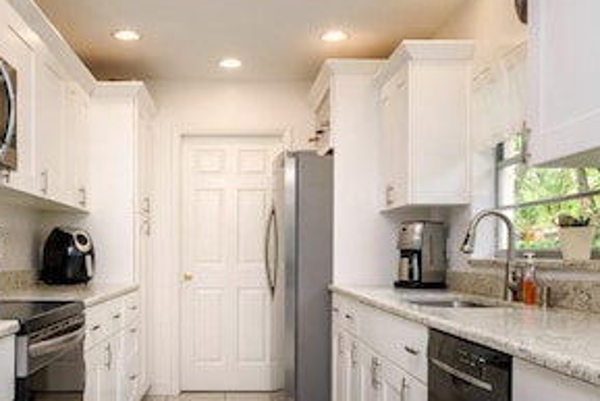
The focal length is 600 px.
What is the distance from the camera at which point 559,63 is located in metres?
1.79

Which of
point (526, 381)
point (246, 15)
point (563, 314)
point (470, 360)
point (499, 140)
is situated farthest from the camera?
point (246, 15)

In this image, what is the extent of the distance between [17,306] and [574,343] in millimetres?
1777

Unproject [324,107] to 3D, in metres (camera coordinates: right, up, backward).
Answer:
(0.17, 0.67, -4.40)

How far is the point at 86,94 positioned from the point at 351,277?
2083 mm

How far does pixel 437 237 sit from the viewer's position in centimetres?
349

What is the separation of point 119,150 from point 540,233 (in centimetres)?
270

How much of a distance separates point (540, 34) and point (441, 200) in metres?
1.48

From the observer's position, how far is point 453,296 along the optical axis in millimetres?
3091

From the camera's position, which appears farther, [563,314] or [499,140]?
[499,140]

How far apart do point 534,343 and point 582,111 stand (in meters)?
0.69

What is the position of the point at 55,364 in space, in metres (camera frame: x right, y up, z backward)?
(-0.81, -0.54, -1.94)

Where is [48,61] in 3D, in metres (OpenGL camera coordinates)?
(-1.29, 0.71, -3.04)

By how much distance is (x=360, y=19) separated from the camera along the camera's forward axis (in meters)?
3.70

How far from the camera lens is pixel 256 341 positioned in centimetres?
481

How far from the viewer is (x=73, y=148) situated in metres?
3.49

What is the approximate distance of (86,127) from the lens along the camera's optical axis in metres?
3.83

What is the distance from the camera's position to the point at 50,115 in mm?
3053

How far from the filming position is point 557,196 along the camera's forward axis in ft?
8.56

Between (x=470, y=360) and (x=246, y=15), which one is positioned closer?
(x=470, y=360)

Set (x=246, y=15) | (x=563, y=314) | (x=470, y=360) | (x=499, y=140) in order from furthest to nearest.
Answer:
(x=246, y=15), (x=499, y=140), (x=563, y=314), (x=470, y=360)

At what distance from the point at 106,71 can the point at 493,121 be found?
9.89 feet

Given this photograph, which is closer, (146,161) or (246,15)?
(246,15)
